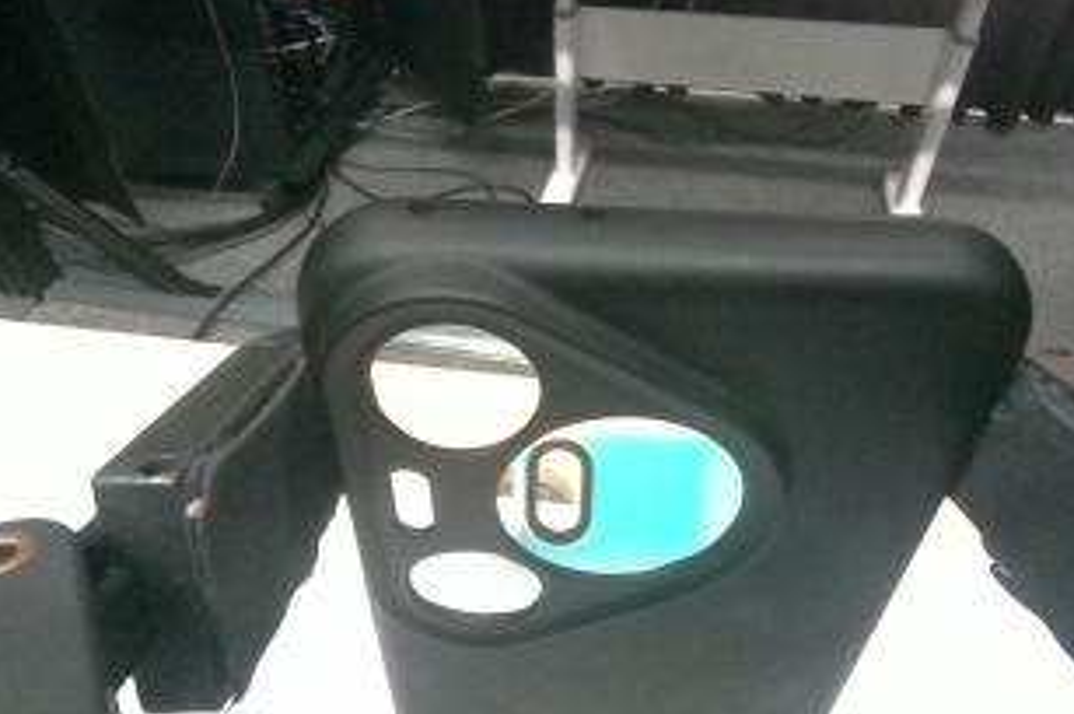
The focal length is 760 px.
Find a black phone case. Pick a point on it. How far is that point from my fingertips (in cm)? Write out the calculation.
Where the fingertips would meet: at (625, 368), depth ≈ 11.2 cm
Black phone case: at (816, 337), depth ≈ 7.7 cm
Ahead = object depth − fingertip depth = 7.7 − 11.2 = -3.5 cm
Right of the fingertips ≈ 1.7 cm
Down from the fingertips ≈ -0.5 cm
Straight-line distance = √(ahead² + right² + down²) = √((-3.5)² + 1.7² + (-0.5)²) = 3.9 cm
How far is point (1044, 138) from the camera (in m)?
1.923
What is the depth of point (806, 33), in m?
1.458
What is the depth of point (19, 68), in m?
1.298
